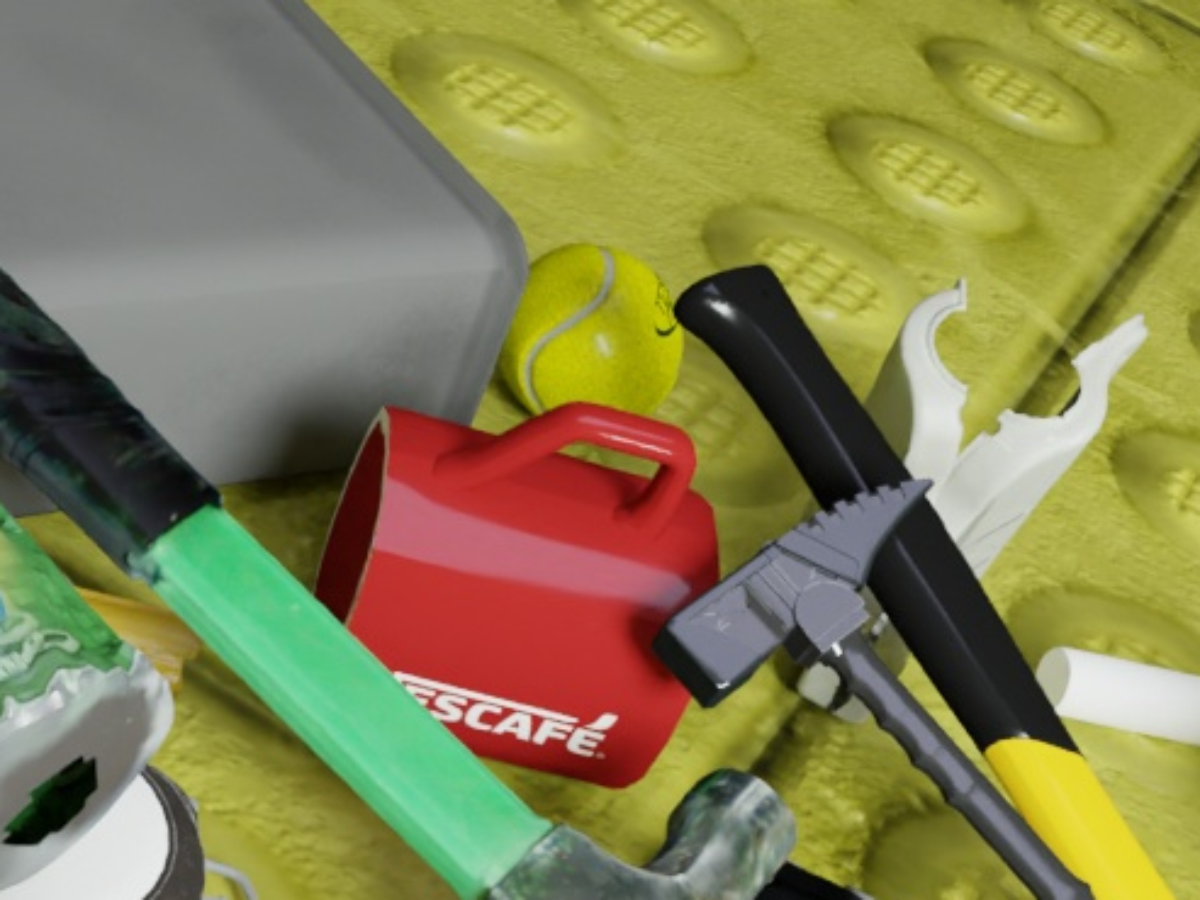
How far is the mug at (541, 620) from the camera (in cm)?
62.1
